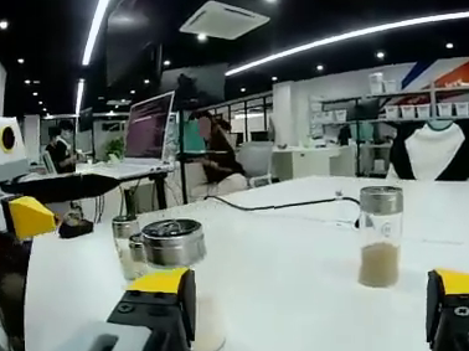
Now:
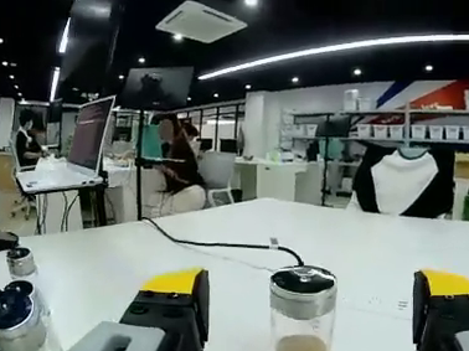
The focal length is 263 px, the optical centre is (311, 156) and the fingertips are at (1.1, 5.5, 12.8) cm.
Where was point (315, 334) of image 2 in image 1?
[388, 241]
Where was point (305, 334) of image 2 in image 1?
[381, 241]
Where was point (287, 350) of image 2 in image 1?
[369, 252]
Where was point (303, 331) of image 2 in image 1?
[378, 239]
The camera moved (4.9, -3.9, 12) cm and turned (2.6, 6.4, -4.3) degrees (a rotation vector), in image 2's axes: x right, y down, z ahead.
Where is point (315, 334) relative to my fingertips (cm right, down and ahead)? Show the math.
Match in image 1: (388, 241)
Lens distortion: too large to triangulate
Estimated depth ≈ 17.7 cm
Right of the camera ≈ 0.4 cm
Down from the camera ≈ 14.4 cm
Offset = (right, down, depth) - fingertips = (0.4, 14.4, 17.7) - (1.1, 5.5, 12.8) = (-0.7, 8.9, 4.9) cm
Would closing now pinch that exact spot? no
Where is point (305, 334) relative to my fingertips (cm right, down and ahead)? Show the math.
Match in image 1: (381, 241)
Lens distortion: too large to triangulate
Estimated depth ≈ 17.4 cm
Right of the camera ≈ -0.4 cm
Down from the camera ≈ 14.2 cm
Offset = (right, down, depth) - fingertips = (-0.4, 14.2, 17.4) - (1.1, 5.5, 12.8) = (-1.5, 8.7, 4.6) cm
Would closing now pinch that exact spot? no
